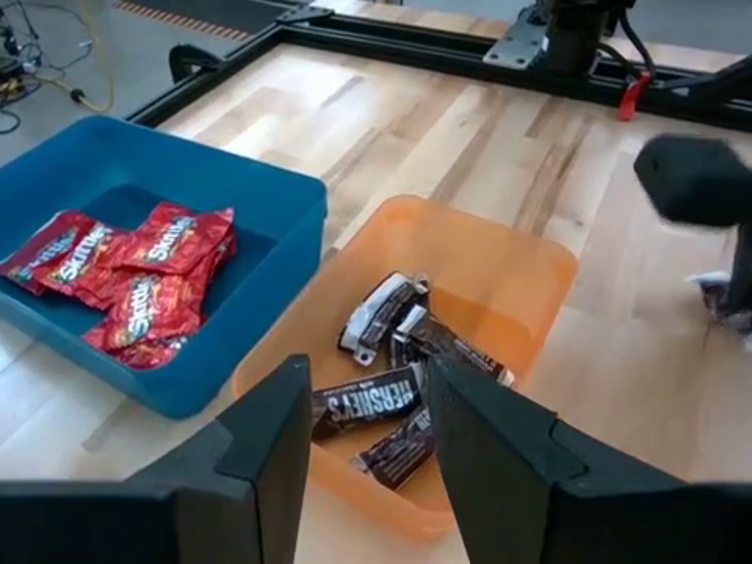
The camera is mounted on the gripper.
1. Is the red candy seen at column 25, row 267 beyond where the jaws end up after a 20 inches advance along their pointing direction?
Nope.
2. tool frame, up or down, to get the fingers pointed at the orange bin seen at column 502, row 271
Down.
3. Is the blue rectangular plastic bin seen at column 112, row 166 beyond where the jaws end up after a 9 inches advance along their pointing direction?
Yep.
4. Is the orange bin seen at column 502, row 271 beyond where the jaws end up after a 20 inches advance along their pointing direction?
Nope.
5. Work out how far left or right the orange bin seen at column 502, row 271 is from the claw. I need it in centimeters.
Right 10.7 centimeters.
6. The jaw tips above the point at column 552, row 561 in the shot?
Yep.
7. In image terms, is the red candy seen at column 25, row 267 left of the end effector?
Yep.
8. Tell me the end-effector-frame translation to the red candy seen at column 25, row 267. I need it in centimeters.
Left 24.6 centimeters, down 6.5 centimeters and forward 28.0 centimeters.
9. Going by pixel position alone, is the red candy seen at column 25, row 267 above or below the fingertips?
Above.
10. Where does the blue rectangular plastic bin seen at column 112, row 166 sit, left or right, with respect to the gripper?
Left.
